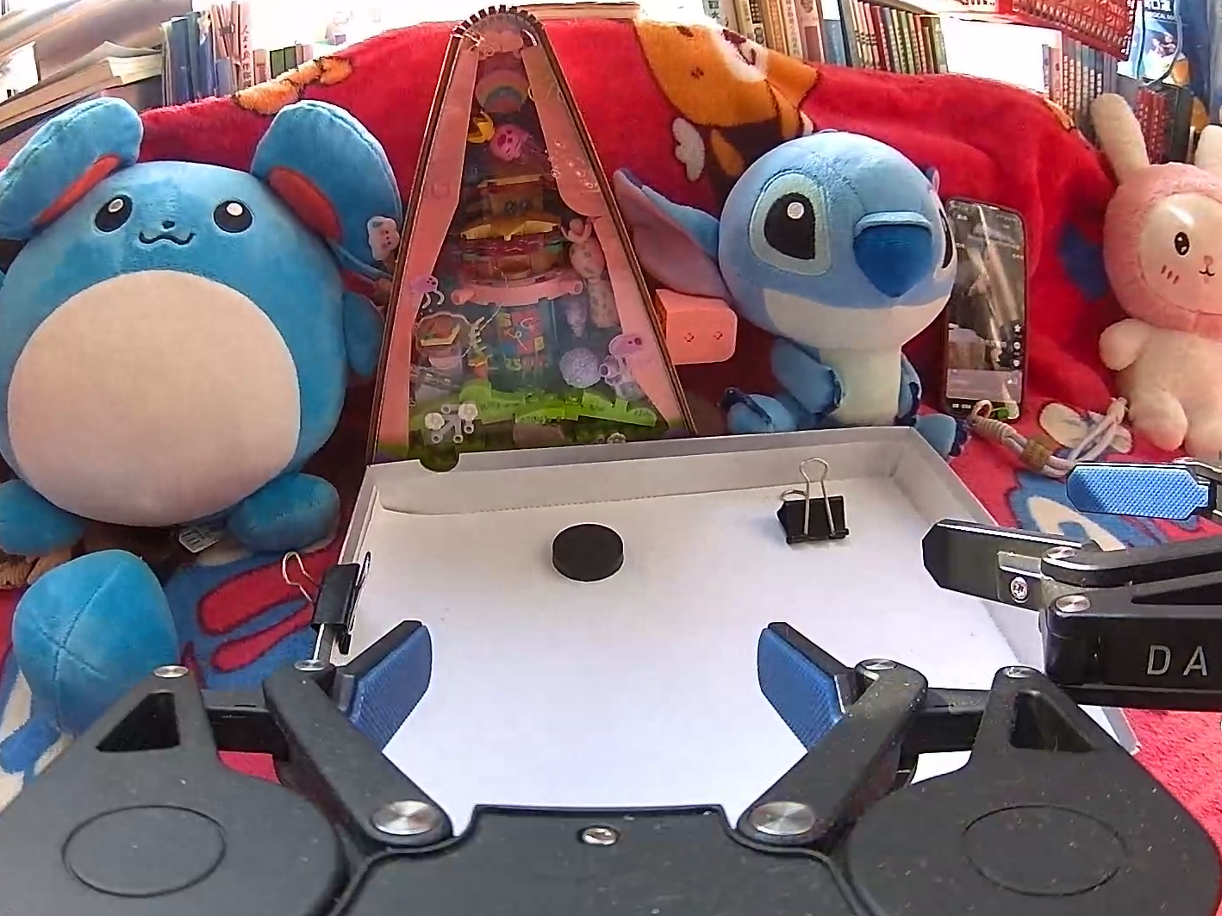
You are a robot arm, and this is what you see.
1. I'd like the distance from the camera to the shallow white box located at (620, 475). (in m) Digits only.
0.332
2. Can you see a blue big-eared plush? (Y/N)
Y.
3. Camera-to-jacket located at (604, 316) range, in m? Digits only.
Not visible.
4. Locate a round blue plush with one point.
(164, 337)
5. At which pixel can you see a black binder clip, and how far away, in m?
(814, 514), 0.317 meters
